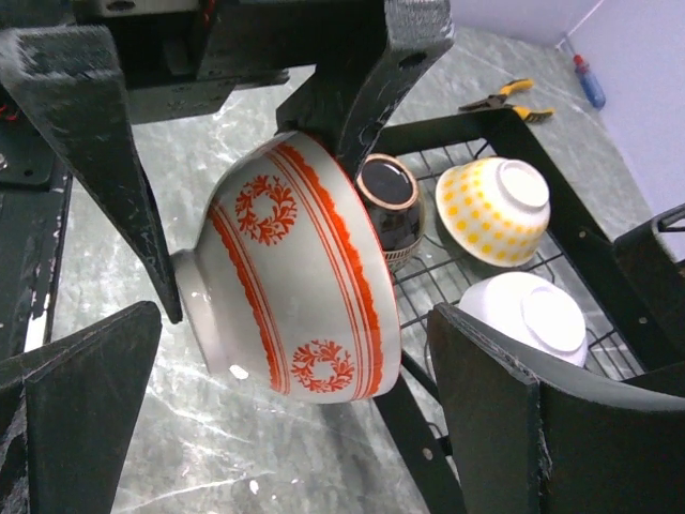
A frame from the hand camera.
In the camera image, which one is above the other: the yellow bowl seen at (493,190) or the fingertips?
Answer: the yellow bowl seen at (493,190)
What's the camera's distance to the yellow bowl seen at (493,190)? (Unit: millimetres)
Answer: roughly 424 millimetres
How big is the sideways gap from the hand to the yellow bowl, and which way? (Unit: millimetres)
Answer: right by 172 millimetres
